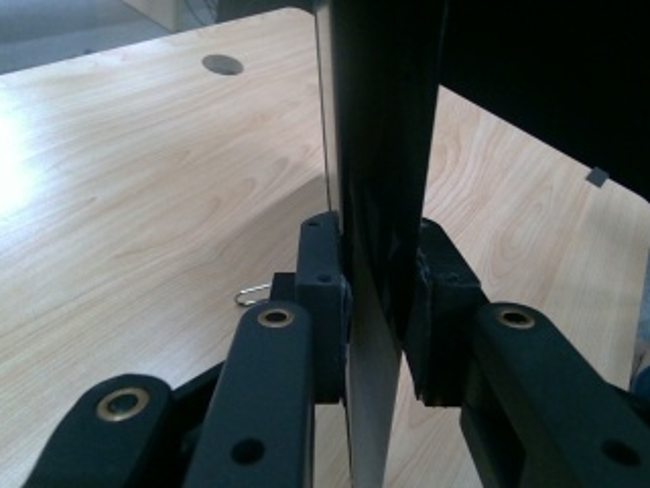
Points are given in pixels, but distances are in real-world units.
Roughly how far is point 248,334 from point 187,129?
398mm

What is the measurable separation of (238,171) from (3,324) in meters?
0.215

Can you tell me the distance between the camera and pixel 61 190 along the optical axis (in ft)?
1.107

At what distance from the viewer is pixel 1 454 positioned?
216 mm

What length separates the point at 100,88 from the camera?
43.7 centimetres

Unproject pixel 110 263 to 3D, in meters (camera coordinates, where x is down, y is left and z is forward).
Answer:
(0.013, 0.149, 0.304)

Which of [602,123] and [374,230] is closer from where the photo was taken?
[374,230]

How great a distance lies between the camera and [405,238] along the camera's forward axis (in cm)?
8.1

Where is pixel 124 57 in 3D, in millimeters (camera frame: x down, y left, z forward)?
(-207, 223, 486)

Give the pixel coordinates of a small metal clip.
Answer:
(252, 295)

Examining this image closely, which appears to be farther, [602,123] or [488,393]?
[602,123]

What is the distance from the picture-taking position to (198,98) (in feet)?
1.530

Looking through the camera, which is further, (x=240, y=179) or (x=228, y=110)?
(x=228, y=110)

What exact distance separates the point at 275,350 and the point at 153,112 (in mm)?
424

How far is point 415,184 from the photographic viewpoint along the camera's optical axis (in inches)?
2.94

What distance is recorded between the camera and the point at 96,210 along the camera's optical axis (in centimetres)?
33.3

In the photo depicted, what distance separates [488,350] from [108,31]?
2.160 metres

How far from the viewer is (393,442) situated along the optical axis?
27.2cm

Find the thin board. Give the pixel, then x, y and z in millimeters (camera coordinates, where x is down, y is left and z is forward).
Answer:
(380,153), at (-15, -9, 72)
